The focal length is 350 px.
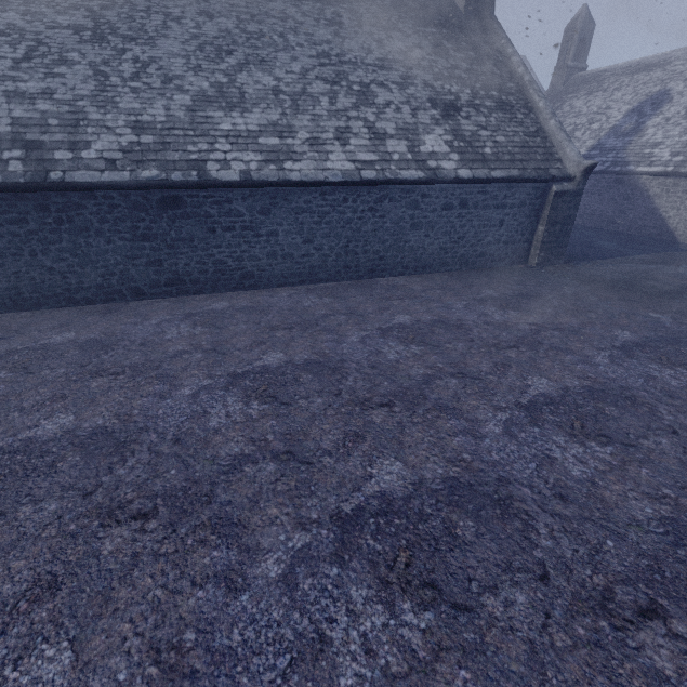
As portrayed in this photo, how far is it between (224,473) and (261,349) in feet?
10.1

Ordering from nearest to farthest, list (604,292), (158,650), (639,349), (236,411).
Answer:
(158,650) → (236,411) → (639,349) → (604,292)

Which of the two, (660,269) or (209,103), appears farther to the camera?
(660,269)

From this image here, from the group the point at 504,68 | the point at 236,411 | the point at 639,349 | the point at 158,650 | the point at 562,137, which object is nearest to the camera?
the point at 158,650

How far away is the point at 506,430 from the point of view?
4.79 m

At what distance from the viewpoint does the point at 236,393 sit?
18.2 feet

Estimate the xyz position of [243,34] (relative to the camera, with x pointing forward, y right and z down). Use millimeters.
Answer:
(10482, -3010, -9353)

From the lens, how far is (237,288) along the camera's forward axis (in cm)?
991

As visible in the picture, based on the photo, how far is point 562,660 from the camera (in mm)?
2574

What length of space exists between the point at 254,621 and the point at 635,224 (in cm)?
2327

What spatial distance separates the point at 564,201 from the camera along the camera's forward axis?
11450 millimetres

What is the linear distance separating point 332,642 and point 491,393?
408cm

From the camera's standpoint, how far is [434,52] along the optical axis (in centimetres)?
1211

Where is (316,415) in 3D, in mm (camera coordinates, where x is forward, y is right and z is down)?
(5056, -395, 1061)

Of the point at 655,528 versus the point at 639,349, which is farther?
the point at 639,349

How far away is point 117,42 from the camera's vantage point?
9373 millimetres

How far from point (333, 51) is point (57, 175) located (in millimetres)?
8860

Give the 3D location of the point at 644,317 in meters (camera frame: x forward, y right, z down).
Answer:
(8.28, 7.18, -0.62)

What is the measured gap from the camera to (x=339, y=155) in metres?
9.57

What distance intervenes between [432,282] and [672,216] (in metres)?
14.5

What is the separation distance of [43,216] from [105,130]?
2.52 metres

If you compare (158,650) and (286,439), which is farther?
(286,439)

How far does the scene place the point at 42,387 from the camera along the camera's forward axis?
5682 millimetres
